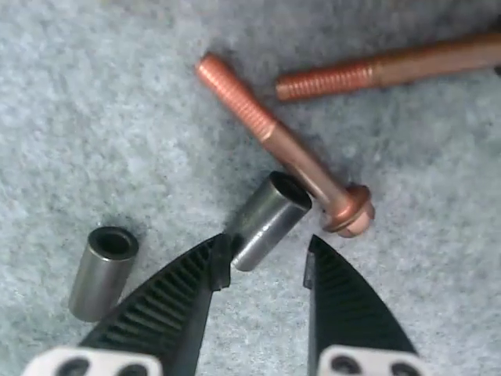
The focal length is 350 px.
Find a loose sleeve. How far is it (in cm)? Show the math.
Pixel: (268, 219)
Opposite edges: (232, 252), (297, 183)
Size in pixels = √((297 − 232)² + (252 − 183)²) = 95 px
Physical size ≈ 3.2 cm
Depth = focal length × physical size ÷ size in pixels = 350 × 3.2 ÷ 95 = 11.8 cm
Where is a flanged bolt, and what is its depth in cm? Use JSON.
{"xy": [270, 133], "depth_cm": 10.9}
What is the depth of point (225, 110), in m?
0.115
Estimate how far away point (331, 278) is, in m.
0.107
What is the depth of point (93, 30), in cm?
10.5
